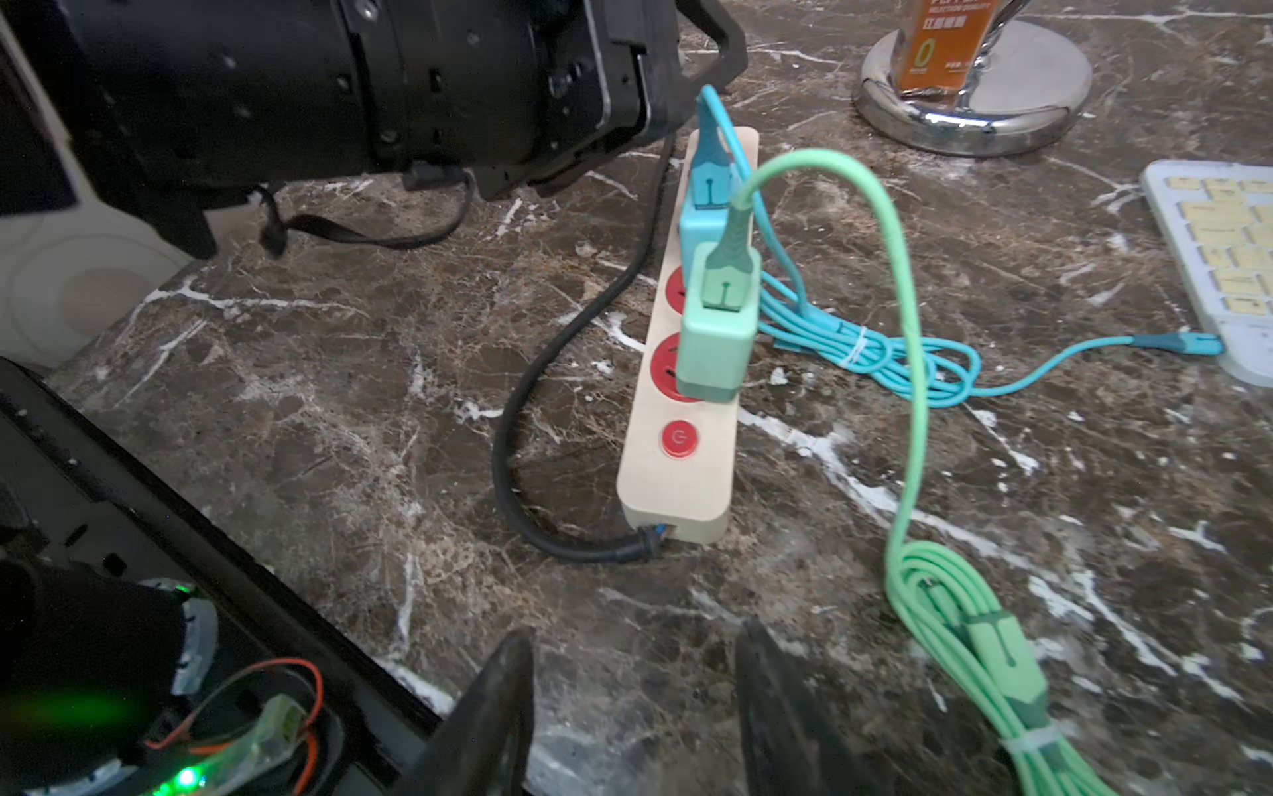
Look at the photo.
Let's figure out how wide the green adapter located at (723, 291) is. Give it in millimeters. 25 millimeters.
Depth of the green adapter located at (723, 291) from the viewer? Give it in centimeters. 14.5 centimeters.
